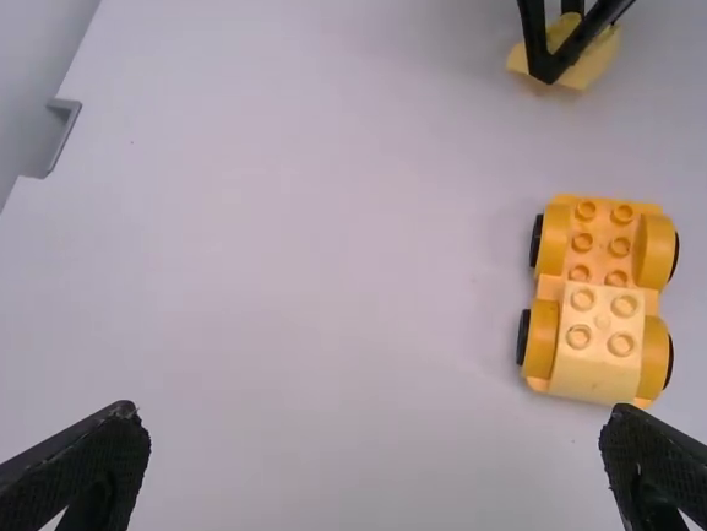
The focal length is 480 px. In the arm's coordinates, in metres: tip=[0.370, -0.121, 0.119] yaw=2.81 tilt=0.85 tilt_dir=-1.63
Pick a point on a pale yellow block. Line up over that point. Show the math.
Pale yellow block: pixel (597, 368)
Where the gripper would land: (467, 431)
Gap right in the image ≈ 0.059 m
Gap up in the image ≈ 0.023 m
Image right, in the arm's axes = (cos(yaw), sin(yaw)) = (cos(2.81), sin(2.81)) = (-0.946, 0.326)
Image up, in the arm's axes = (-sin(yaw), cos(yaw)) = (-0.326, -0.946)
Move = gap right · image right + gap up · image up = 0.059 · (-0.946, 0.326) + 0.023 · (-0.326, -0.946) = (-0.063, -0.003) m
New position = tip + move = (0.370, -0.121) + (-0.063, -0.003) = (0.307, -0.124) m
Length of the move = √((-0.063)² + (-0.003)²) = 0.063 m
Lined up already (within 0.02 m)? 0.063 ≥ 0.02, so no
